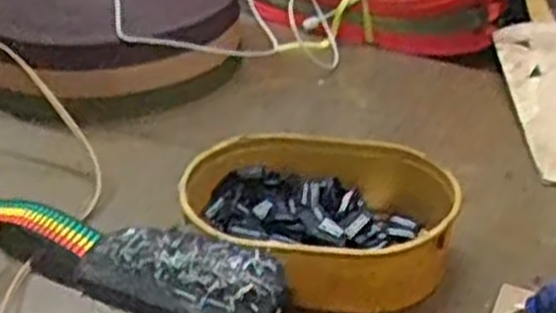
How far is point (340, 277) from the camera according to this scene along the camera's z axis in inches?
21.75

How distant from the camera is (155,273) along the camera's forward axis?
42.7 cm

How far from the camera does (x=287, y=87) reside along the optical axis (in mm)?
845

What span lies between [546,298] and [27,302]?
330 millimetres

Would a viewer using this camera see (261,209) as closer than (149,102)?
Yes

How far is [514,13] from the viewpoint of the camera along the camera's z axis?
864 millimetres

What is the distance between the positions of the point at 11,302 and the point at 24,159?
0.173m

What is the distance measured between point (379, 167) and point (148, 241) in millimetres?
245

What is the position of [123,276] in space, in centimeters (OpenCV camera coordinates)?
(-7.4, 5.8, 42.9)

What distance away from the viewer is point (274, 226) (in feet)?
2.029

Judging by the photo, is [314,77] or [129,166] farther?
[314,77]

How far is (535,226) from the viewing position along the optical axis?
0.660 metres

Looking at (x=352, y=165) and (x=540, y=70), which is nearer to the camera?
(x=352, y=165)

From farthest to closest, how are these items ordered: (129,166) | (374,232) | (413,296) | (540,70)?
(540,70) → (129,166) → (374,232) → (413,296)

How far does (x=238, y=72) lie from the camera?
2.718ft

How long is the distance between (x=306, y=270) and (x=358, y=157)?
4.72 inches

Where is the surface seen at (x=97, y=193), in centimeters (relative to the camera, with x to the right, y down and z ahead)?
(-14.2, 2.9, 69.8)

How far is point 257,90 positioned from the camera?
2.752 feet

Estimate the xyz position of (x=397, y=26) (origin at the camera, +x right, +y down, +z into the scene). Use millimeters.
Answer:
(123, -133, 880)

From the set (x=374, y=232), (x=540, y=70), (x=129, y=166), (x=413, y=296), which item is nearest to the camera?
(x=413, y=296)

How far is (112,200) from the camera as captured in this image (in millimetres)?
693

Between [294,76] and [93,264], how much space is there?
43.4cm

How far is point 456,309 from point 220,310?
0.221 m
